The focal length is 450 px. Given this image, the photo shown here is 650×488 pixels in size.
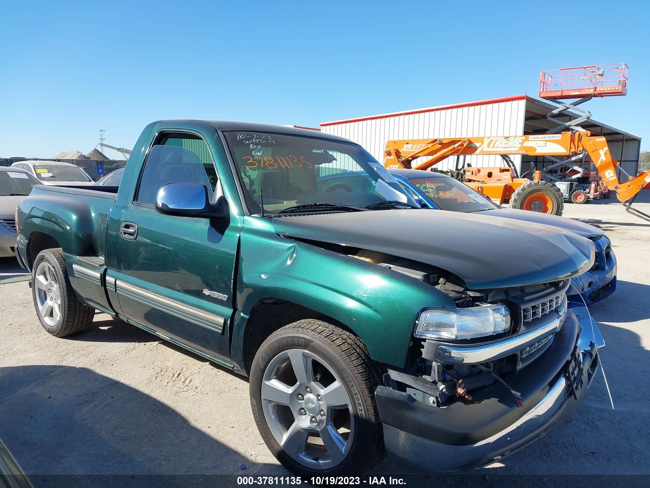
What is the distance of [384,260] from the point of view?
7.52ft

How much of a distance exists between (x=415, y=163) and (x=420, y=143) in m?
1.48

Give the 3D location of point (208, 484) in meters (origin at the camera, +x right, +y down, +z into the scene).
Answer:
(-0.61, 1.24, 2.35)

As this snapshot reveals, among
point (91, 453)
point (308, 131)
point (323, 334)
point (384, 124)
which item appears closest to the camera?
point (323, 334)

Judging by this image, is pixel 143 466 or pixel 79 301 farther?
pixel 79 301

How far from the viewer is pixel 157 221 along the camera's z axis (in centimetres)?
307

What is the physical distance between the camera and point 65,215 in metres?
3.81

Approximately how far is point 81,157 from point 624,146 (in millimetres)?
63779

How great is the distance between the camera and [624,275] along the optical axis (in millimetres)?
7414

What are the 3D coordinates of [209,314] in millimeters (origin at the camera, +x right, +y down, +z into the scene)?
(-697, 425, 2738)

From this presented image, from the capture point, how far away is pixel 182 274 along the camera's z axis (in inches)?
114

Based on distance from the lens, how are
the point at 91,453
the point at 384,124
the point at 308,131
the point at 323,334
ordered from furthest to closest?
the point at 384,124 > the point at 308,131 > the point at 91,453 > the point at 323,334

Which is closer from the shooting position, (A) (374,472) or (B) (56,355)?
(A) (374,472)

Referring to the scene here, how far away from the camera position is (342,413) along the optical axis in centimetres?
231

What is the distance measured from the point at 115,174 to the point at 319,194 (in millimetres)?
7776

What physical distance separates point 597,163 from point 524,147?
83.7 inches

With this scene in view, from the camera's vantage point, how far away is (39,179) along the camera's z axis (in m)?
10.4

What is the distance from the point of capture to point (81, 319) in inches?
163

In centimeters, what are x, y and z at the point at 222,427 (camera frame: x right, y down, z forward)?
(-65, 116, 288)

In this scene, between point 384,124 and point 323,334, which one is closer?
point 323,334

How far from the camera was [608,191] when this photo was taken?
83.7ft

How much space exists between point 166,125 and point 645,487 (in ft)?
12.2

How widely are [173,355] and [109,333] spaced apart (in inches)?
37.3
